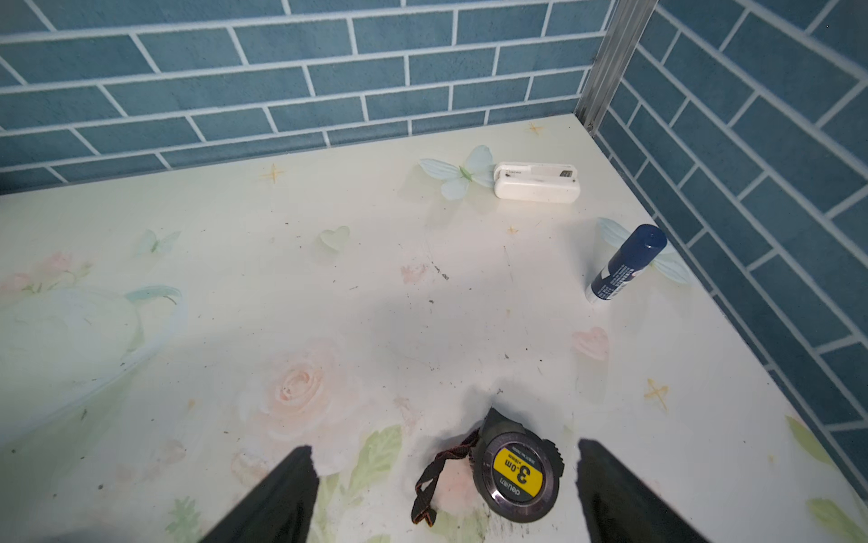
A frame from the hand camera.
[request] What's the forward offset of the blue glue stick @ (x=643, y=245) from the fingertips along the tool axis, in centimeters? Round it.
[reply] 18 centimeters
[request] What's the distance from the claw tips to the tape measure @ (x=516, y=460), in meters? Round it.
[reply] 0.15 meters
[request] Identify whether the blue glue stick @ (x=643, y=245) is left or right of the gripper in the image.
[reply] right
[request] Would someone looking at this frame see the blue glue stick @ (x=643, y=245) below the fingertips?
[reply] no
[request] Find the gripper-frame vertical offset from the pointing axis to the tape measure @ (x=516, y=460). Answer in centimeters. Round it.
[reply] down: 12 centimeters
